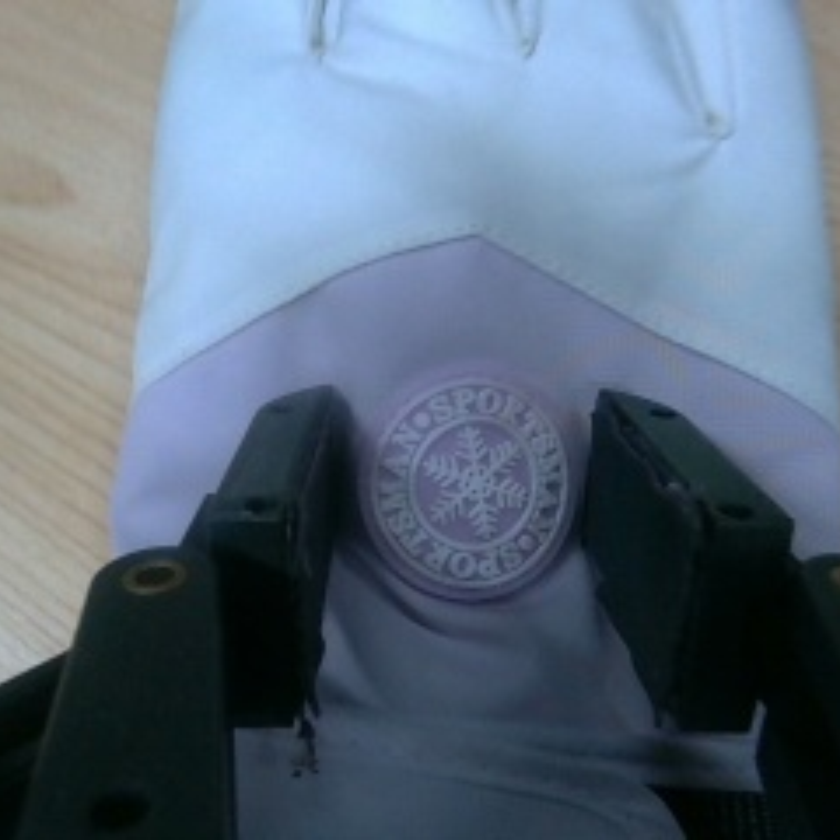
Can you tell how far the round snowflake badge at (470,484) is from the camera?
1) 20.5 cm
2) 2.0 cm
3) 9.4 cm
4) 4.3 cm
3
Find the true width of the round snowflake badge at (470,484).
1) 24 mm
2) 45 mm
1
